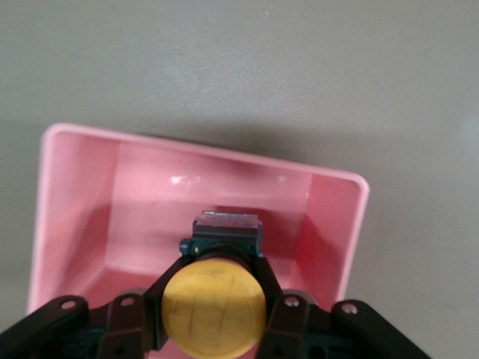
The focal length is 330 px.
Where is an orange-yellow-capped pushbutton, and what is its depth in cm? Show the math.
Position in the image: (214, 305)
Edge pixels: (161, 308), (265, 308)
Span in the image = 265 − 161 = 104 px
Real span ≈ 3.7 cm
Distance from the camera = focal length × real span ÷ span in the image = 330 × 3.7 ÷ 104 = 11.7 cm
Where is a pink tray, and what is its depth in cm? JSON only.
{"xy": [121, 197], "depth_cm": 21.3}
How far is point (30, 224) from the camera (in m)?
0.215
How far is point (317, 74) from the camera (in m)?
0.208
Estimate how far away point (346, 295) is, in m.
0.230
